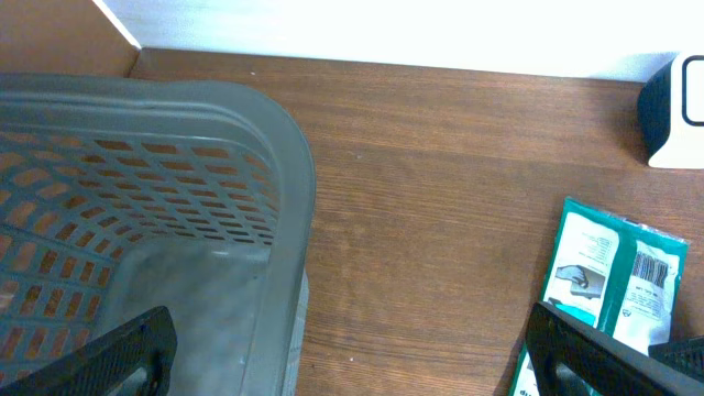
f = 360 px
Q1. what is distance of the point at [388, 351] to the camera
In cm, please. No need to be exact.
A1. Roughly 40 centimetres from the viewpoint.

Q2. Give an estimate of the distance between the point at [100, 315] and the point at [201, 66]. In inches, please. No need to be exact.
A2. That's roughly 15 inches.

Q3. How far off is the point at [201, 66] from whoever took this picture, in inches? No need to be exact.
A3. 23 inches from the camera.

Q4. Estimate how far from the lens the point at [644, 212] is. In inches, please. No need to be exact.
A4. Roughly 18 inches from the viewpoint.

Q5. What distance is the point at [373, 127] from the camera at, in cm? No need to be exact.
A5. Its depth is about 52 centimetres.

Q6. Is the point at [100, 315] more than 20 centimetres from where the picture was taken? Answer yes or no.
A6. yes

